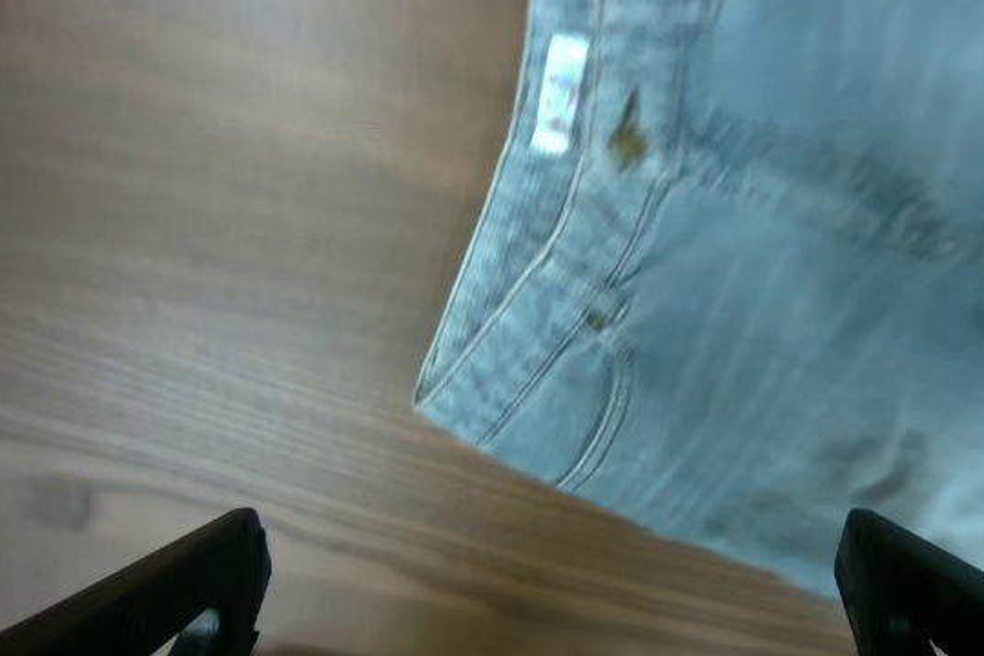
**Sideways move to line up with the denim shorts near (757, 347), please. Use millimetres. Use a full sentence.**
The lateral move that lines the hand up with the denim shorts near (757, 347) is 112 mm to the right.

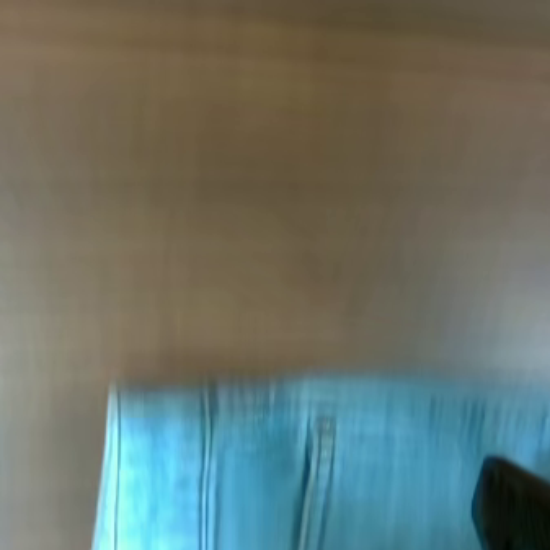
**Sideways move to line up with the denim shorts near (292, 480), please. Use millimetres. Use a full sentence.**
The lateral move that lines the hand up with the denim shorts near (292, 480) is 34 mm to the right.

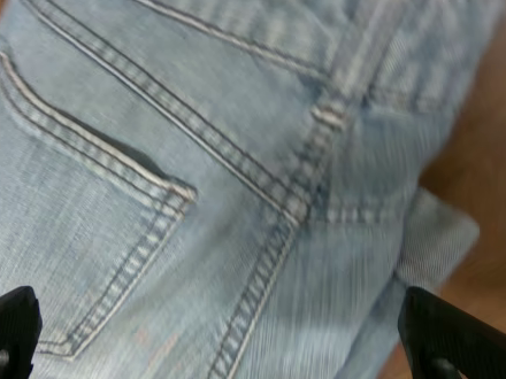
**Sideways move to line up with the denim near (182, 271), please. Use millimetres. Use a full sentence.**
The lateral move that lines the hand up with the denim near (182, 271) is 18 mm to the left.

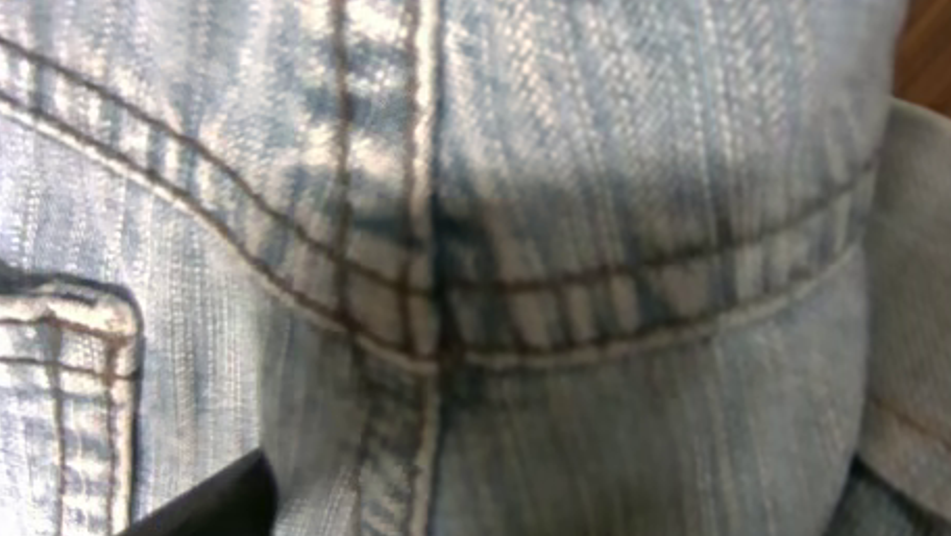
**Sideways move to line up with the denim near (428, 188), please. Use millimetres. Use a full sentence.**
The lateral move that lines the hand up with the denim near (428, 188) is 11 mm to the left.

